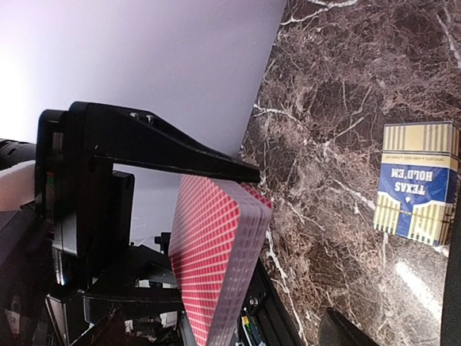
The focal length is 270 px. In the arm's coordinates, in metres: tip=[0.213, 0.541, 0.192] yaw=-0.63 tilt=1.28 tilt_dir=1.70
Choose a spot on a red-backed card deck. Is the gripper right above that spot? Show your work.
Red-backed card deck: pixel (222, 218)
Spot straight below the gripper: (223, 328)
Error right in the image ~ 0.011 m
Error up in the image ~ 0.040 m
Image right, in the arm's axes = (cos(yaw), sin(yaw)) = (cos(-0.63), sin(-0.63)) = (0.808, -0.589)
Image up, in the arm's axes = (-sin(yaw), cos(yaw)) = (0.589, 0.808)
Move = error right * image right + error up * image up = 0.011 * (0.808, -0.589) + 0.040 * (0.589, 0.808) = (0.032, 0.026) m
Goal = tip + move = (0.213, 0.541) + (0.032, 0.026) = (0.245, 0.567) m
Length of the move = sqrt(0.032**2 + 0.026**2) = 0.041 m
Lined up (within 0.02 m)? 0.041 >= 0.02, so no
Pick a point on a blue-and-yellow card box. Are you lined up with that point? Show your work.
Blue-and-yellow card box: pixel (414, 210)
Spot straight below the gripper: (223, 328)
Error right in the image ~ 0.001 m
Error up in the image ~ 0.058 m
Image right, in the arm's axes = (cos(yaw), sin(yaw)) = (cos(-0.63), sin(-0.63)) = (0.808, -0.589)
Image up, in the arm's axes = (-sin(yaw), cos(yaw)) = (0.589, 0.808)
Move = error right * image right + error up * image up = 0.001 * (0.808, -0.589) + 0.058 * (0.589, 0.808) = (0.035, 0.046) m
Goal = tip + move = (0.213, 0.541) + (0.035, 0.046) = (0.248, 0.587) m
Length of the move = sqrt(0.035**2 + 0.046**2) = 0.058 m
Lined up (within 0.02 m)? 0.058 >= 0.02, so no
